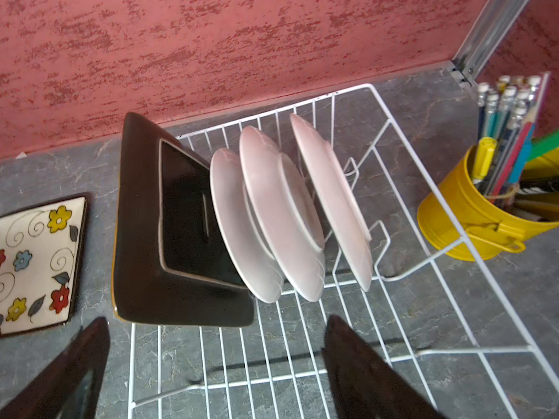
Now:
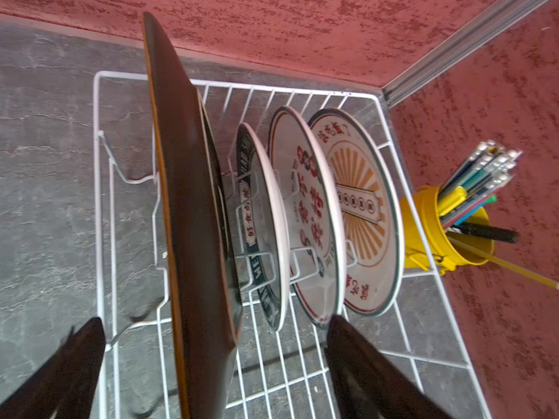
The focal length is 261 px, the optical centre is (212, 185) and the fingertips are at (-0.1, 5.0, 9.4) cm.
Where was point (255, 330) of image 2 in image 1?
[288, 323]
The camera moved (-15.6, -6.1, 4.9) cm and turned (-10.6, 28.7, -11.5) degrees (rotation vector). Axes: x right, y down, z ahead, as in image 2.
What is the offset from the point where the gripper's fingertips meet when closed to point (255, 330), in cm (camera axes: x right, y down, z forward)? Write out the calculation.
Match in image 1: (288, 323)
Lens distortion: small
Corrected for the turn = (288, 323) rotated by (10.6, -28.7, 11.5) degrees = (131, 265)
Disparity in x = 131 - 255 = -124 px
Pixels from centre = 131 - 212 = -81 px
Depth = (focal length · move right - pixels from centre · move ahead) / disparity = (261 · (-15.6) - (-81) · 4.9) / (-124) = (-4071.6 - (-396.9)) / (-124) = -3674.7 / (-124) = 29.6 cm
Right of the camera ≈ 4.9 cm
Down from the camera ≈ 15.4 cm
Offset = (right, down, depth) - fingertips = (4.9, 15.4, 29.6) - (-0.1, 5.0, 9.4) = (5.0, 10.4, 20.2) cm
Would the fingertips close on that exact spot? no
